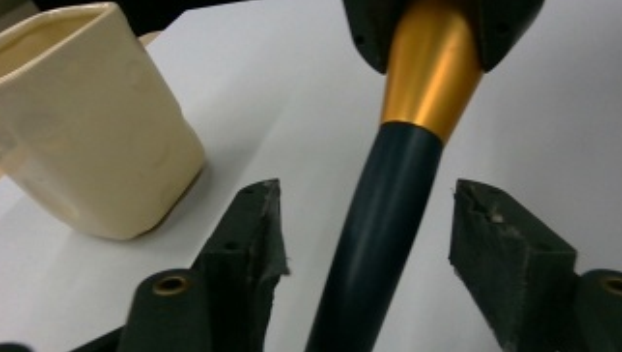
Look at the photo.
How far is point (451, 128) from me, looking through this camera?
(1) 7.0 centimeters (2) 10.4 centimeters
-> 2
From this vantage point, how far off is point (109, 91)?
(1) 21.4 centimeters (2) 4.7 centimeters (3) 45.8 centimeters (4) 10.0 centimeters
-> 1
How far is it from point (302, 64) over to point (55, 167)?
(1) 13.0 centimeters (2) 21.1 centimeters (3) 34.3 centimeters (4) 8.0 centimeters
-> 2
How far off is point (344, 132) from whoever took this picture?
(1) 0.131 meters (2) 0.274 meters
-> 2
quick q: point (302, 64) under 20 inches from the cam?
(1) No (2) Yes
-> 2
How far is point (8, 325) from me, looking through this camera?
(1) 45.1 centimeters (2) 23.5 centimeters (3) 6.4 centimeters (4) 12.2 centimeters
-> 2
